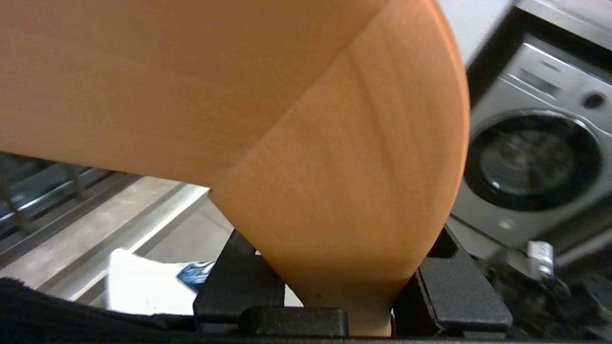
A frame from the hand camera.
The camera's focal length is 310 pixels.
Tell me how far into the scene pixel 28,230 sits, measured from the camera. No need to be exact. Answer in a sentence.

The estimated depth of pixel 28,230 from the camera is 72 centimetres.

What's the camera depth reading for pixel 581,223? No need to be exact. Answer in a sentence.

In this image, the depth of pixel 581,223 is roughly 126 centimetres.

Say the depth of pixel 146,222. No need to be exact. Answer in a sentence.

The range from the camera to pixel 146,222 is 94 centimetres.

How far away from the viewer does pixel 539,51 sit? No need to be exact. Answer in a sentence.

Measured from the camera, pixel 539,51 is 105 centimetres away.

Quick sanity check: pixel 568,76 more than 200 centimetres out from the camera? (Y/N)

N

